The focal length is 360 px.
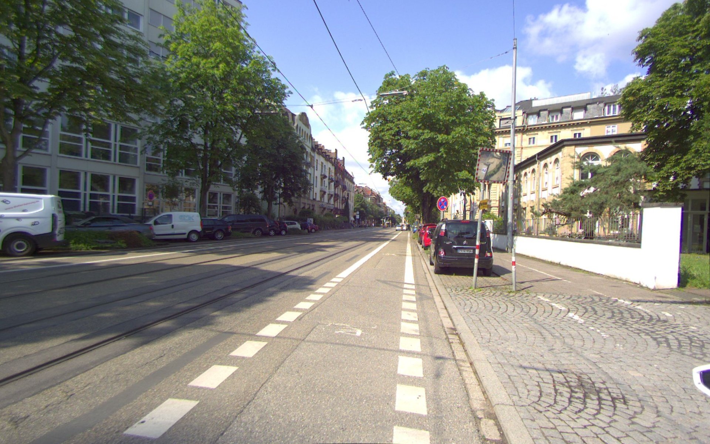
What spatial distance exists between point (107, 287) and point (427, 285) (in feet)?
20.0

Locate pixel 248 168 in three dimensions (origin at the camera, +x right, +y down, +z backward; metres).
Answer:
(-10.83, -5.30, -35.98)

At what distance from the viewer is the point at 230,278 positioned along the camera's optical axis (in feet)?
24.8

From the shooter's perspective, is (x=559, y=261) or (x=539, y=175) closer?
(x=559, y=261)

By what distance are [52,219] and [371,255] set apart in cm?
1038

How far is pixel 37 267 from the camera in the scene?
313 inches

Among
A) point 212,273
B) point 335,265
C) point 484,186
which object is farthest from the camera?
point 484,186

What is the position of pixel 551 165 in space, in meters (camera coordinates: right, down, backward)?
(16.48, -4.79, -30.89)

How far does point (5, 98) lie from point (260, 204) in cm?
3805

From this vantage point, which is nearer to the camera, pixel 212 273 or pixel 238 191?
pixel 212 273

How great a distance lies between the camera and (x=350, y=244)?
56.3 feet

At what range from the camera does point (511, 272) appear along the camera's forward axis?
10.0 m

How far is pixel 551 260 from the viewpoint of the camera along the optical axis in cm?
1267

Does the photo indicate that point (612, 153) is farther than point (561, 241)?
Yes

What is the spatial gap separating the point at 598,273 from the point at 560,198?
560 inches

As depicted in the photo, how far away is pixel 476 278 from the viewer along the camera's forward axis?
9116 millimetres

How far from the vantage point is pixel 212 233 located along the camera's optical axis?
2124 cm

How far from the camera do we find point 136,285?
6.54m

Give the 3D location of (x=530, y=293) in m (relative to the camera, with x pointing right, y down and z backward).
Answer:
(3.52, 1.34, -7.41)

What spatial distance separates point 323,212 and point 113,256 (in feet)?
168

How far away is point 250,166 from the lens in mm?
36660

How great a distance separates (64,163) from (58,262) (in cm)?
2071

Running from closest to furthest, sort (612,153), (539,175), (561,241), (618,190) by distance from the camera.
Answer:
1. (561,241)
2. (618,190)
3. (612,153)
4. (539,175)
